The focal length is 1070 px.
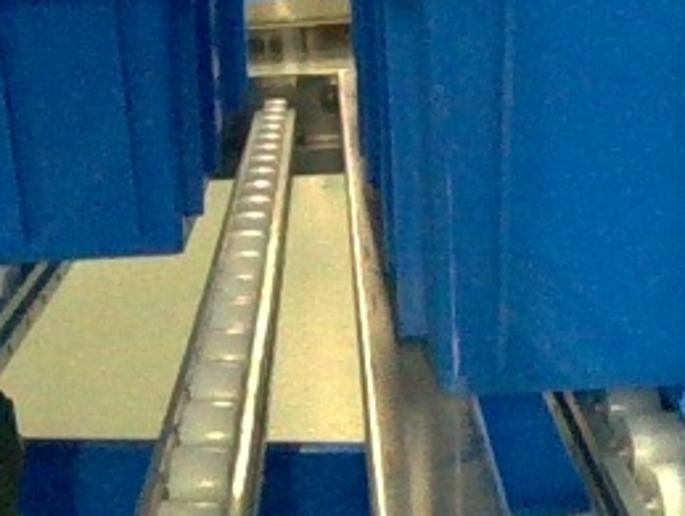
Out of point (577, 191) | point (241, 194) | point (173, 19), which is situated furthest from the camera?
point (241, 194)

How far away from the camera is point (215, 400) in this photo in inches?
18.46

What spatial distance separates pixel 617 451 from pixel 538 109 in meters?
0.147

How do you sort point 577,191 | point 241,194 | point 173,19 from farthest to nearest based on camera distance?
point 241,194 > point 173,19 > point 577,191

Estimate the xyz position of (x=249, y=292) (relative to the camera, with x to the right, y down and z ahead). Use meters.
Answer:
(-0.050, 0.018, 0.582)

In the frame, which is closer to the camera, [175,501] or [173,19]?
[175,501]

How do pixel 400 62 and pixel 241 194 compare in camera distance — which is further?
pixel 241 194

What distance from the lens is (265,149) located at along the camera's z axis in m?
0.848

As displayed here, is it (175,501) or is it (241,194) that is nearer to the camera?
(175,501)

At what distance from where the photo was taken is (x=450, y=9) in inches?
12.99

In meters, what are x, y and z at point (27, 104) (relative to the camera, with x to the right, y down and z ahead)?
(-0.173, -0.085, 0.586)

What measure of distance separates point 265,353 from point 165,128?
0.155 metres

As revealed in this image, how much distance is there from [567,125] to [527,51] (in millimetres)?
29

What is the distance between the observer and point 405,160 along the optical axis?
0.375 m

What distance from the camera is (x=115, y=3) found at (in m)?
0.564

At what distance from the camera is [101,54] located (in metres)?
0.577

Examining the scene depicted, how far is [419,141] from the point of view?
1.196ft

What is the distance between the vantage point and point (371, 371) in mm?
407

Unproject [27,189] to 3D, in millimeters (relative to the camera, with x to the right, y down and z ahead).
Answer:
(-178, -40, 606)

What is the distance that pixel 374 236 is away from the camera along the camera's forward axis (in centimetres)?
54.7

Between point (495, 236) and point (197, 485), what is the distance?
146mm

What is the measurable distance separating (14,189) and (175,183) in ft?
0.294

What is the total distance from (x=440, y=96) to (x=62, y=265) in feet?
1.417
